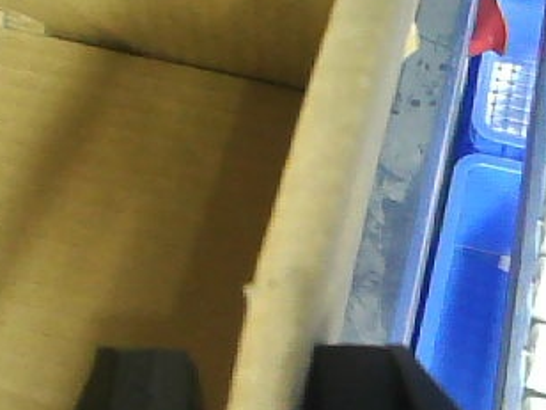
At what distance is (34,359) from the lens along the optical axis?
0.936ft

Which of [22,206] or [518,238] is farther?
[518,238]

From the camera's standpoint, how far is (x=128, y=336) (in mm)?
285

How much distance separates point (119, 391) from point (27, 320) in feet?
0.669

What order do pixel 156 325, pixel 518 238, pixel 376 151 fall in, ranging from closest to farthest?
pixel 376 151 → pixel 156 325 → pixel 518 238

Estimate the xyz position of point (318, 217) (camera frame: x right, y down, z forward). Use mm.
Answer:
(5, 1, 104)

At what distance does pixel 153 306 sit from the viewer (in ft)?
0.953

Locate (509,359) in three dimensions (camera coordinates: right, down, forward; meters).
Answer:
(0.111, 0.073, 0.424)

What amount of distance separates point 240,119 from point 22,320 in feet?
0.345

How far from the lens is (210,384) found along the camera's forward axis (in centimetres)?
27.8

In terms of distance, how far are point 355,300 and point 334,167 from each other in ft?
0.860

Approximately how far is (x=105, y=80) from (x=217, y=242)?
81 mm

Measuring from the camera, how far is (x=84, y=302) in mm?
292

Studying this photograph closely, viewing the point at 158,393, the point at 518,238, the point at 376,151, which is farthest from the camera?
the point at 518,238

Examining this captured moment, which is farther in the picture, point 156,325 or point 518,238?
point 518,238

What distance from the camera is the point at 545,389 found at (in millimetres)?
412

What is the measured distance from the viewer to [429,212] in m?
0.398

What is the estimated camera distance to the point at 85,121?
32.3cm

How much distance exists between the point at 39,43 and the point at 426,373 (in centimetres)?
27.1

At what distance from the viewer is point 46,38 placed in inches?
13.35

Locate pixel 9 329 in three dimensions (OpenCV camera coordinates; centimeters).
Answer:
(-8.7, 4.1, 28.9)

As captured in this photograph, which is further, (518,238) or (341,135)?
(518,238)

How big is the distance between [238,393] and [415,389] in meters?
0.020
